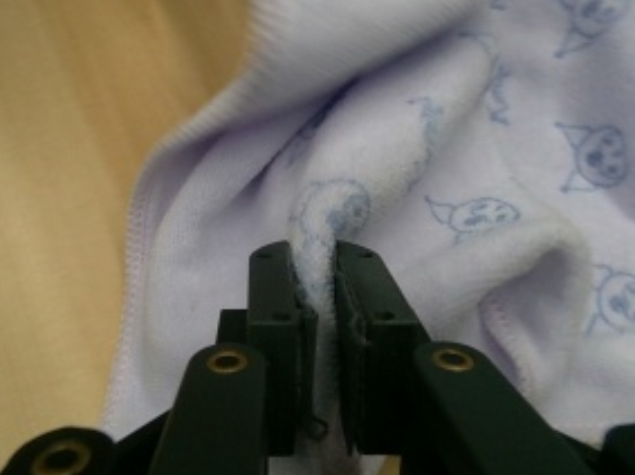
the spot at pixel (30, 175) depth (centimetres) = 17
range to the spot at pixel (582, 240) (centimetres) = 16
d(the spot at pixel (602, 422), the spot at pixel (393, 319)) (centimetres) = 10
